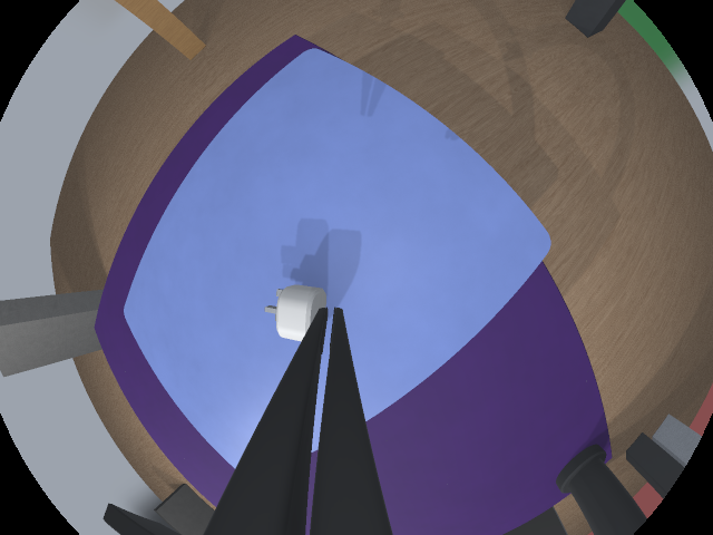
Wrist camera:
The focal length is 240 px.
The plug @ column 296, row 310 lies at roughly 6.4 inches from the camera.
Checking pixel column 309, row 278 against pixel column 371, row 67, the one with less depth is pixel column 309, row 278.
By my estimate, pixel column 548, row 85 is 25.4 inches from the camera.
Ranking pixel column 519, row 346 and pixel column 109, row 334 by depth, the farther comes out as pixel column 109, row 334.
The nearer to the camera, of pixel column 252, row 229 and pixel column 413, row 58, is pixel column 252, row 229.
The Euclidean distance from the plug @ column 296, row 310 to pixel column 519, row 346 measures 7.9 inches.
